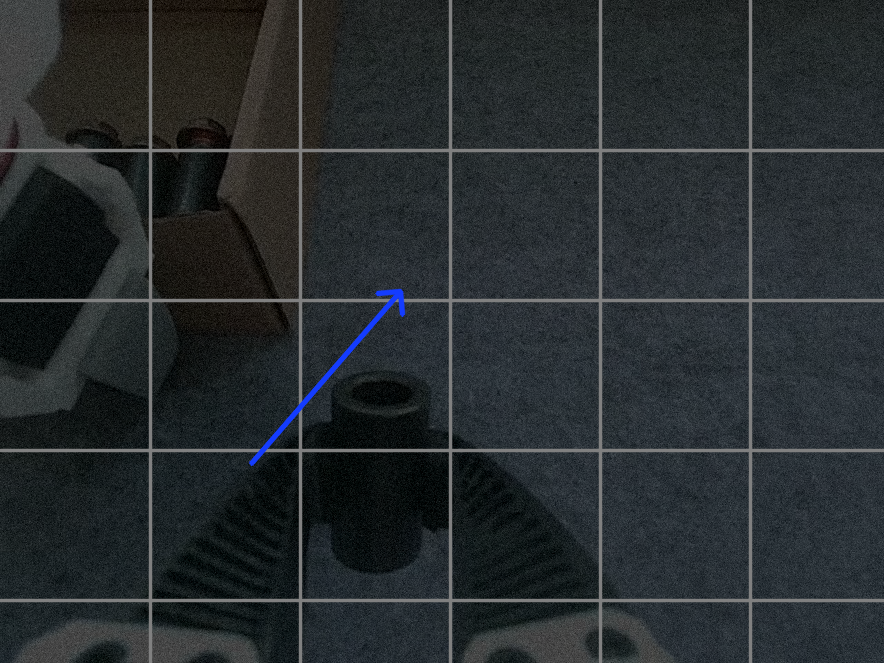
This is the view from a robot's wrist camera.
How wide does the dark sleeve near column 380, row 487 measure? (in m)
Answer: 0.021 meters
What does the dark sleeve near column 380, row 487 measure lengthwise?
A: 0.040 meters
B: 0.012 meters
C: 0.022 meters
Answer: A: 0.040 meters
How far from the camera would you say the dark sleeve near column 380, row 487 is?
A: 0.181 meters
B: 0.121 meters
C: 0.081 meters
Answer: B: 0.121 meters
